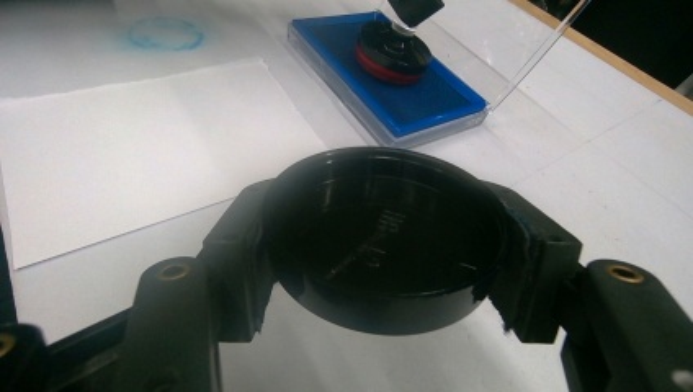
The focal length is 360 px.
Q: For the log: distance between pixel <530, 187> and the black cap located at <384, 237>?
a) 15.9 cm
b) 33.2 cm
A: a) 15.9 cm
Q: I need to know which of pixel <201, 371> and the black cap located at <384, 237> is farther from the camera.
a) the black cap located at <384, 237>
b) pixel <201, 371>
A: a) the black cap located at <384, 237>
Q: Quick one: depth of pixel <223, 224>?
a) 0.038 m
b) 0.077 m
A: b) 0.077 m
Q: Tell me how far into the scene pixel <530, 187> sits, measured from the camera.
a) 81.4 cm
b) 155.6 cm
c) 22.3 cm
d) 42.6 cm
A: c) 22.3 cm
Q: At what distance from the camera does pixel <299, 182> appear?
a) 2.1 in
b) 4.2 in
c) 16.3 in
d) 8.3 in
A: b) 4.2 in
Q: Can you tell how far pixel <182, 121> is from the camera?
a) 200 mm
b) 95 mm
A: a) 200 mm
